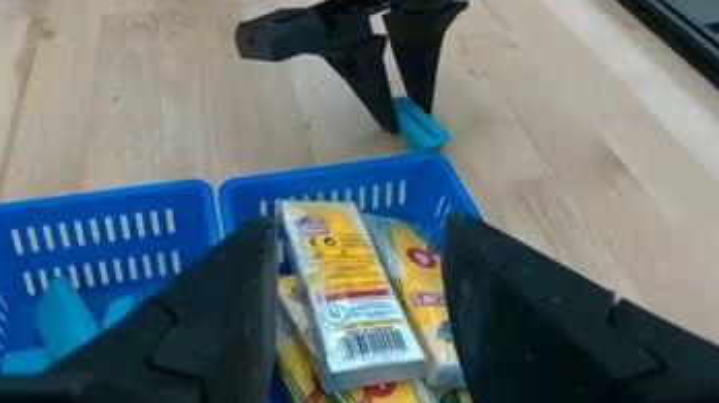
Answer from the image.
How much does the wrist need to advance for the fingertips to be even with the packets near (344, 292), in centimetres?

13.4

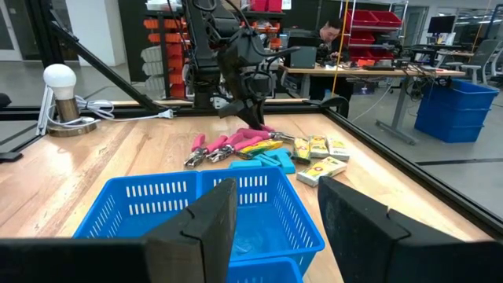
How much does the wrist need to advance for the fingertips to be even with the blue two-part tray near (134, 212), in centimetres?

18.9

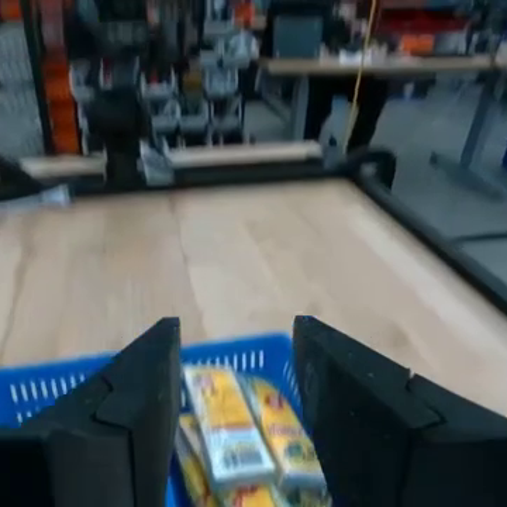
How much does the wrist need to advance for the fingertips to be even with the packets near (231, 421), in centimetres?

14.0

